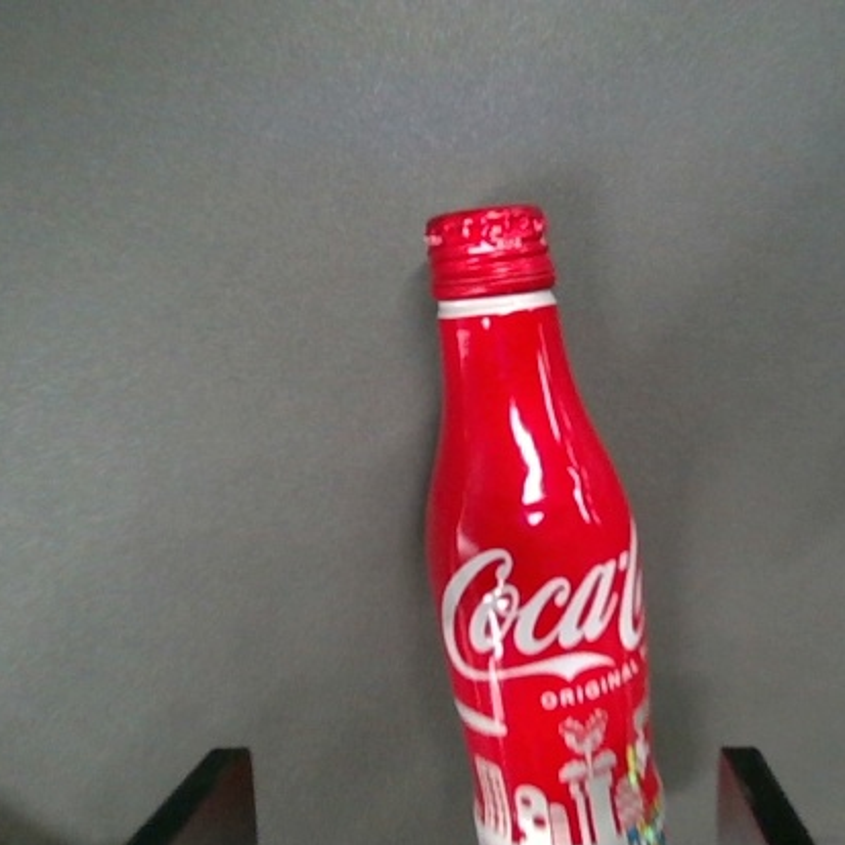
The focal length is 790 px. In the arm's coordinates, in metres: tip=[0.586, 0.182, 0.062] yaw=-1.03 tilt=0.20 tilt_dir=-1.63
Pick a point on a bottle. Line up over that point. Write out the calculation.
Bottle: pixel (539, 616)
Where the gripper would land: (466, 701)
Offset right in the image: about 0.015 m
Offset up in the image: about 0.023 m
Image right, in the arm's axes = (cos(yaw), sin(yaw)) = (cos(-1.03), sin(-1.03)) = (0.515, -0.857)
Image up, in the arm's axes = (-sin(yaw), cos(yaw)) = (0.857, 0.515)
Move = offset right * image right + offset up * image up = 0.015 * (0.515, -0.857) + 0.023 * (0.857, 0.515) = (0.027, -0.001) m
New position = tip + move = (0.586, 0.182) + (0.027, -0.001) = (0.613, 0.181) m
Distance to move = sqrt(0.027^2 + (-0.001)^2) = 0.027 m
Lined up already (within 0.02 m)? 0.027 >= 0.02, so no
